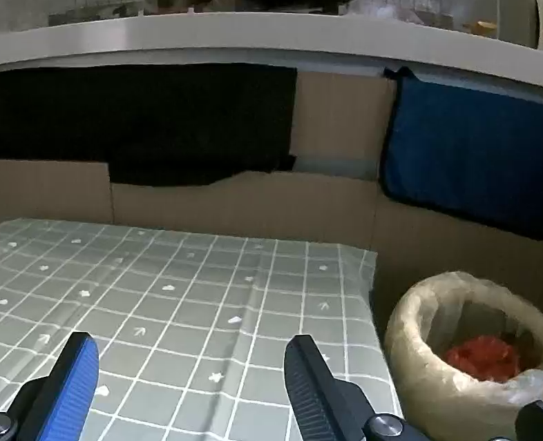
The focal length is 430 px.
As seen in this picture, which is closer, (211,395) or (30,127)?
(211,395)

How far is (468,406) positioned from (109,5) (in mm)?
1293

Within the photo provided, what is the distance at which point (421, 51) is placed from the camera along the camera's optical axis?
1.782ft

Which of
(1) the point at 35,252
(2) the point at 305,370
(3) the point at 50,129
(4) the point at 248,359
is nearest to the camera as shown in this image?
(2) the point at 305,370

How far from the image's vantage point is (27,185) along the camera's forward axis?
0.70 m

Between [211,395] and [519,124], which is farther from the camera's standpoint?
[519,124]

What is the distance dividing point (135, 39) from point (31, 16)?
30.13 inches

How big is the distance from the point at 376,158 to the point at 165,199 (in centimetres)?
34.4

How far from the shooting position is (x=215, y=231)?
694mm

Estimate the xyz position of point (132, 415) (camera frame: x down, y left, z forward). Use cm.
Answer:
(16.2, 10.9, 30.9)

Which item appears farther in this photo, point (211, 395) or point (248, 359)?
point (248, 359)

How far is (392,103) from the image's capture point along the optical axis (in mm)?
598

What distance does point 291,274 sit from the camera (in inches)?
22.60

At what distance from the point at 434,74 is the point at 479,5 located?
66.9 cm

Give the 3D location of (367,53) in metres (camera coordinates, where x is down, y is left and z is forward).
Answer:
(-0.231, -0.141, 0.555)

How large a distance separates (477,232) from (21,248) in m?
0.73

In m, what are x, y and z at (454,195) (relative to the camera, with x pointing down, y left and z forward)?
(-0.039, -0.289, 0.624)

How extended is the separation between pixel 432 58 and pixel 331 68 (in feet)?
0.50

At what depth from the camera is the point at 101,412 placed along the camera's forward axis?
12.03 inches

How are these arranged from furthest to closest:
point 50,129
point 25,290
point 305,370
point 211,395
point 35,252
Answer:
point 50,129
point 35,252
point 25,290
point 211,395
point 305,370

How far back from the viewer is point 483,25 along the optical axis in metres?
0.74

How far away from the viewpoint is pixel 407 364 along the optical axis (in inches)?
15.79

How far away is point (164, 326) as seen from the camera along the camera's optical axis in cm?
43.4
